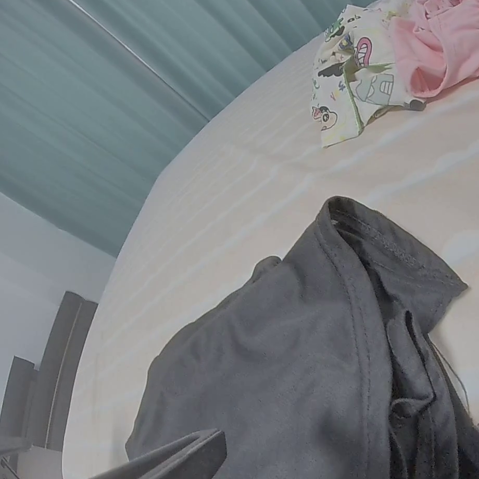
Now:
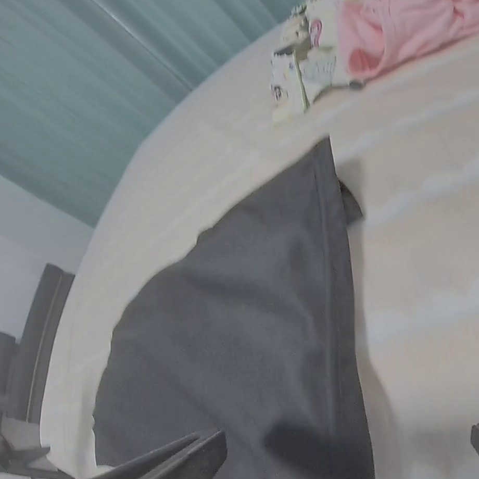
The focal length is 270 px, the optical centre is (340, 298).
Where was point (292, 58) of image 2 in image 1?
[341, 77]
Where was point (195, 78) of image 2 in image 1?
[211, 108]
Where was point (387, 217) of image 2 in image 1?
out of view
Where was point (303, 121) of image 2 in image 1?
[361, 143]
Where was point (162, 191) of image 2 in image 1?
[195, 218]
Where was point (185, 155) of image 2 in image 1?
[218, 181]
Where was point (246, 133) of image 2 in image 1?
[290, 156]
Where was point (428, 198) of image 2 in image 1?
out of view
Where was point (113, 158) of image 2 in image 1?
[132, 186]
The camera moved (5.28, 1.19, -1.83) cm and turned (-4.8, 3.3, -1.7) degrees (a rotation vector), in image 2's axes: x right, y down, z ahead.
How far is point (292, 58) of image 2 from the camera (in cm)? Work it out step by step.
Same point in image 1: (341, 77)
Lens distortion: too large to triangulate
Depth by eye ≈ 25.2 cm
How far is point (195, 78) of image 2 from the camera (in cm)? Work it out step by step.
Same point in image 1: (211, 108)
Lens distortion: too large to triangulate
Depth by eye ≈ 112.7 cm
